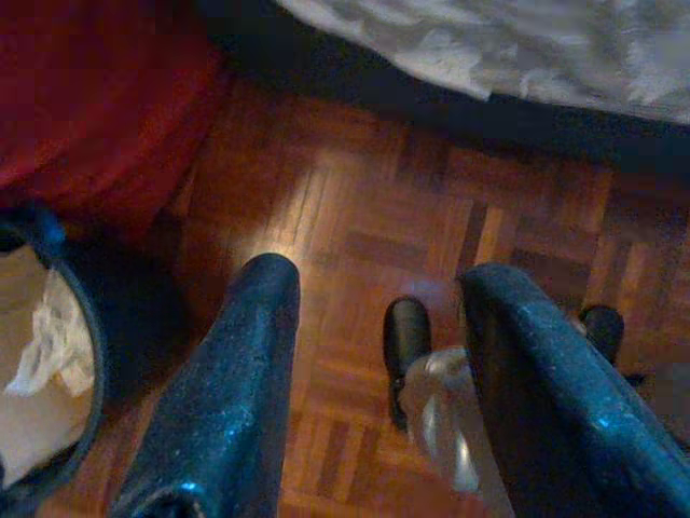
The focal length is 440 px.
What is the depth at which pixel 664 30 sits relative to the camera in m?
0.316

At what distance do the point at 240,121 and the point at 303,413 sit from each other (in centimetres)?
46.5

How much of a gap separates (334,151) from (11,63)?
1.319 feet

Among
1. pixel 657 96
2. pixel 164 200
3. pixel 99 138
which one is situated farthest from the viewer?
pixel 164 200

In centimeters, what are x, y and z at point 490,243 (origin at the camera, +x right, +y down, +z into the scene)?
(21.4, -2.7, 66.0)

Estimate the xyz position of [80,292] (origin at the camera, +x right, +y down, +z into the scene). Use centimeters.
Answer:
(-25.5, 3.0, 40.9)

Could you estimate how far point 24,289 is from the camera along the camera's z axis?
51.9cm

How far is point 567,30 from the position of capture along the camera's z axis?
1.096ft

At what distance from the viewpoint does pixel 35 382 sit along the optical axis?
0.535 metres

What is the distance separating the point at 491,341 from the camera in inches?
3.26

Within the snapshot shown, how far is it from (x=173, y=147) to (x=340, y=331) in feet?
1.170

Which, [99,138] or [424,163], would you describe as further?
[424,163]

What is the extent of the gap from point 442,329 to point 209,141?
463mm

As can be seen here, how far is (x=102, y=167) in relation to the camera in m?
0.481

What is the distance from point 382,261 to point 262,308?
0.599 m

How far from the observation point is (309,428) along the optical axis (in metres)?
0.684

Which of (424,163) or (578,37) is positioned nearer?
(578,37)

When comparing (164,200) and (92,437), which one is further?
(164,200)

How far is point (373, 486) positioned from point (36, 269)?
22.14 inches

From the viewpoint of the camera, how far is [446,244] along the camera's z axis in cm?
66.2

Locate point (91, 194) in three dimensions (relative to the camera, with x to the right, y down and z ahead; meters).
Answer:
(-0.290, -0.075, 0.485)

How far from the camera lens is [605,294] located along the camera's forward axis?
66.1 centimetres

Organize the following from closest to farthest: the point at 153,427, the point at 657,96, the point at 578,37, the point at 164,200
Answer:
the point at 153,427 < the point at 578,37 < the point at 657,96 < the point at 164,200
